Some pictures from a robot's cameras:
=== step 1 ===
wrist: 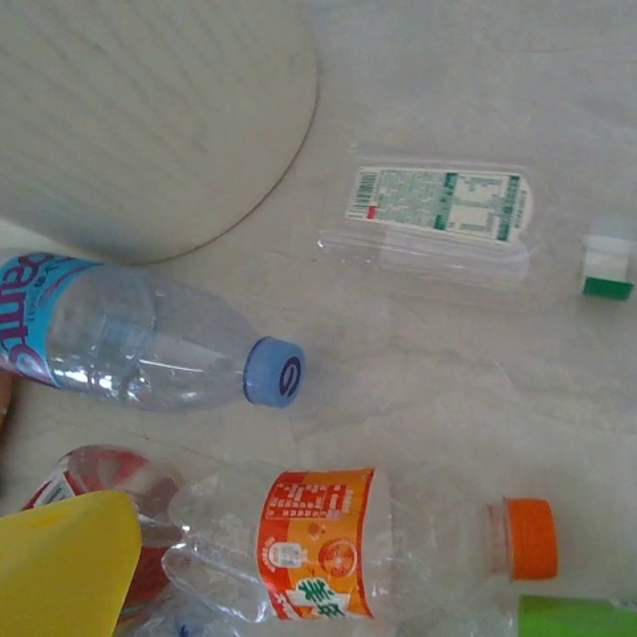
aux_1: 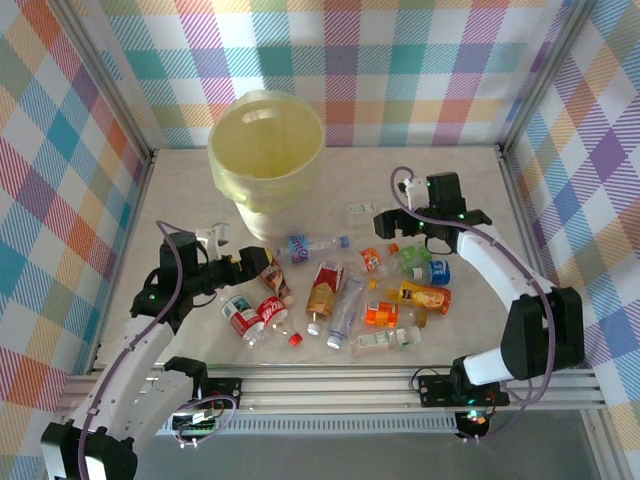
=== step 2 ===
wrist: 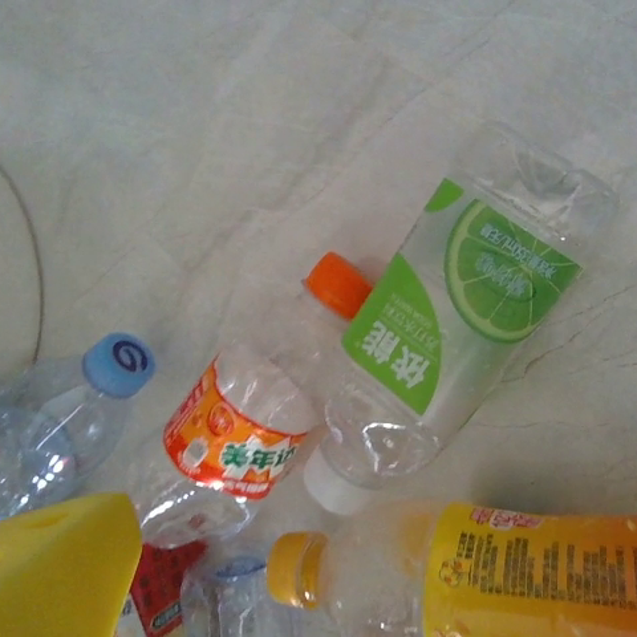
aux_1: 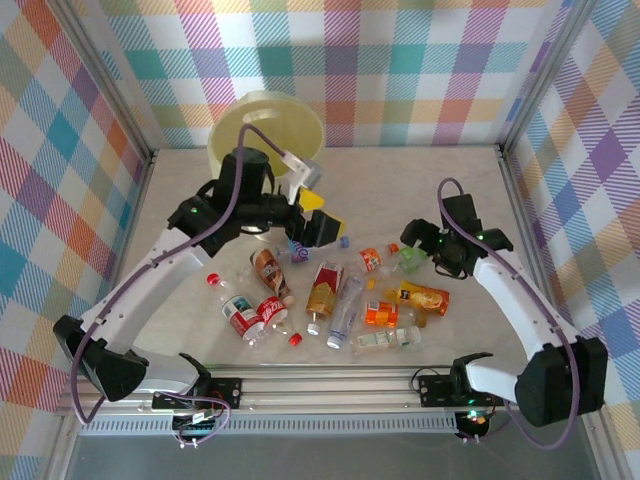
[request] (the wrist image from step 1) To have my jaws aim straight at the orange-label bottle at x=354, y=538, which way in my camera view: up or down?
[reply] Down, in its own frame.
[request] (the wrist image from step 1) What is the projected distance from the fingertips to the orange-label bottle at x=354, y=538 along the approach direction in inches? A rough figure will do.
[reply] It's 3 inches.
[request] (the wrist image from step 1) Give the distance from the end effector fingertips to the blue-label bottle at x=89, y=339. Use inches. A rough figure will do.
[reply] 9 inches away.
